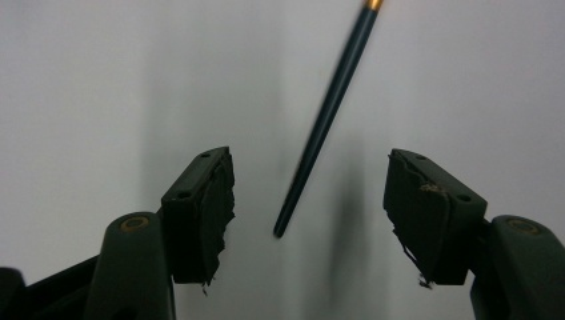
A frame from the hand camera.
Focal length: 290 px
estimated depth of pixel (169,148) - 14.6 centimetres.
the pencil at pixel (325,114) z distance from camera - 13.0 centimetres.
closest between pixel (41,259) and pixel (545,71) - Pixel (545,71).
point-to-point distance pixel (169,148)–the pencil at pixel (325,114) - 7.9 centimetres.
